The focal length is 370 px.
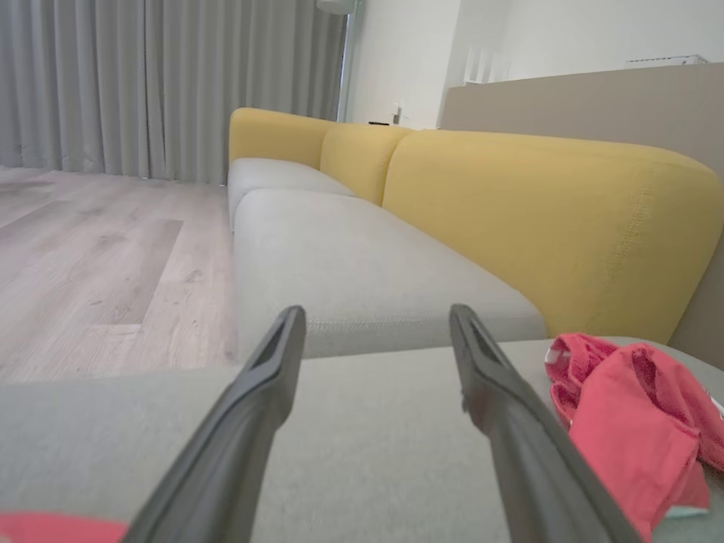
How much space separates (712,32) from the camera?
37.37 inches

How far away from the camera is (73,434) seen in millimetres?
257

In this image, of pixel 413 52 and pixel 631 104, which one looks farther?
pixel 413 52

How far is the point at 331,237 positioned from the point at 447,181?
506 mm

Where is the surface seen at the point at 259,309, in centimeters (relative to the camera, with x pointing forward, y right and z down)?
(60.9, -16.7, 6.3)

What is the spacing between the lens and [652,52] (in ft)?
3.614

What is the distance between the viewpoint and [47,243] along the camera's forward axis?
1526 mm

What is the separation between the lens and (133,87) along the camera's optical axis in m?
2.917

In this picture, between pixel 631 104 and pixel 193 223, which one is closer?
pixel 631 104

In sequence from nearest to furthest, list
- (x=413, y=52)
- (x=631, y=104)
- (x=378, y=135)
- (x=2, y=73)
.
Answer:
(x=631, y=104) → (x=378, y=135) → (x=413, y=52) → (x=2, y=73)

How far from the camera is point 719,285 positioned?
73.0 centimetres

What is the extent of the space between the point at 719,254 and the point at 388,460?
2.933 ft

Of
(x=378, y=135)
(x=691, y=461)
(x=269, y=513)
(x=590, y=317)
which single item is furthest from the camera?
(x=378, y=135)

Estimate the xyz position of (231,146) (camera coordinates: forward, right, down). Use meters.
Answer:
(2.596, -0.892, -0.857)

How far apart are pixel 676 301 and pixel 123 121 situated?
3599 mm

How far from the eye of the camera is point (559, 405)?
13.24 inches

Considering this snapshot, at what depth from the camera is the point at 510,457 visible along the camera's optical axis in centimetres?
6.6

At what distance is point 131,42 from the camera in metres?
2.819

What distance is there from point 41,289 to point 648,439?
153.8cm

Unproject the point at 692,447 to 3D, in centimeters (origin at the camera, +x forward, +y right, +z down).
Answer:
(25.3, 24.8, 13.2)

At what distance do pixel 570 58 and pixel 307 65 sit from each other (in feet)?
8.003

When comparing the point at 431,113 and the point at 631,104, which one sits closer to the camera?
the point at 631,104

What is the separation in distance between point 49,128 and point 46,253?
2069 mm
